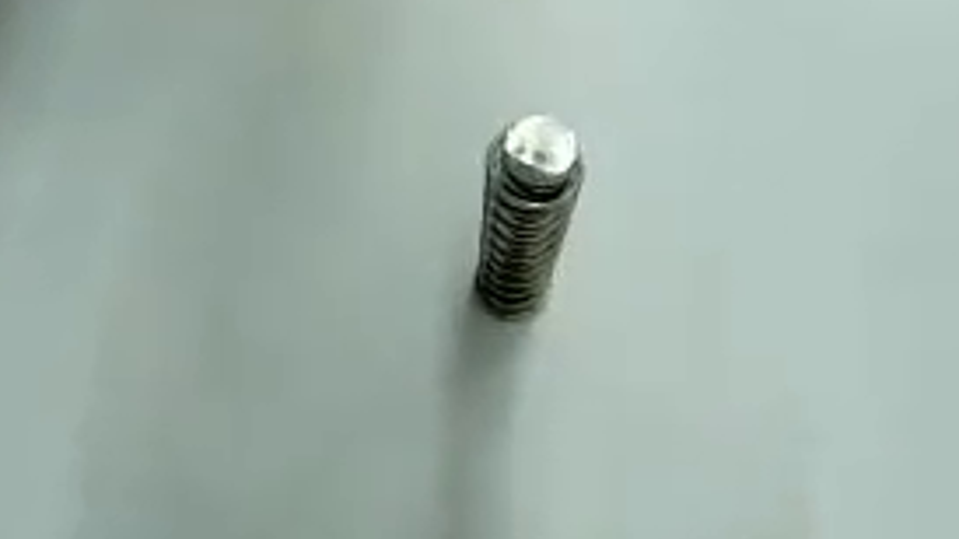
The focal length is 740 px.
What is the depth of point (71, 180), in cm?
17.7
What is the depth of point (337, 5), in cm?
19.7
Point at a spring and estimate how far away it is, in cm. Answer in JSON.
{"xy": [537, 169], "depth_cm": 11.0}
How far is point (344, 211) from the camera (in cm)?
17.2
